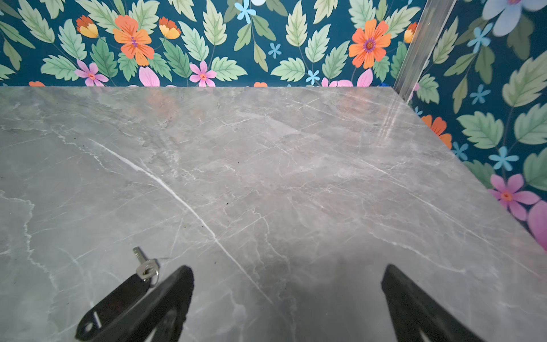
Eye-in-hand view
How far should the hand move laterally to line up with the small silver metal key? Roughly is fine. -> Just about 117 mm to the left.
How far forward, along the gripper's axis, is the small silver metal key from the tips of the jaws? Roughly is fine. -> Still 49 mm.
